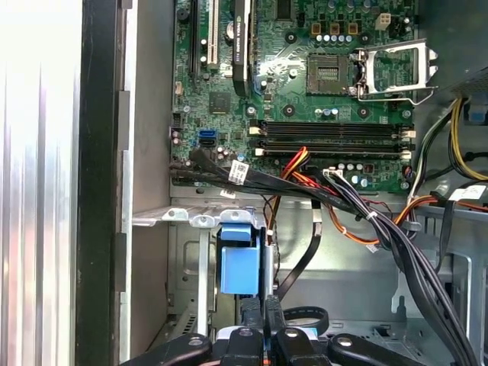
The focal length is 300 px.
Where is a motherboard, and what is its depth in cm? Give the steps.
Pixel: (271, 72)
Edges: (175, 88), (411, 96)
Size in the image = sqrt((411 - 175)^2 + (96 - 88)^2) = 236 px
True size: about 23.5 cm
Depth = focal length * true size / size in the image = 300 * 23.5 / 236 = 29.9 cm
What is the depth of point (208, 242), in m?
0.174
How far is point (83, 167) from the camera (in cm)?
15.5
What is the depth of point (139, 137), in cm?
22.8
